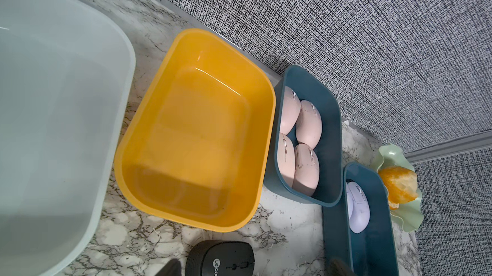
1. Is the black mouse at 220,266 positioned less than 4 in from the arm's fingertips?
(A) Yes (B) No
B
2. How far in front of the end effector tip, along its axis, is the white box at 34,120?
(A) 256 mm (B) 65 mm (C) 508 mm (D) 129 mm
D
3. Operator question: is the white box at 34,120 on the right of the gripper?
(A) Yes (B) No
B
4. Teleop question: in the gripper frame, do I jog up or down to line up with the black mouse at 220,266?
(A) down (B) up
A
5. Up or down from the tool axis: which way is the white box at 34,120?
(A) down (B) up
B
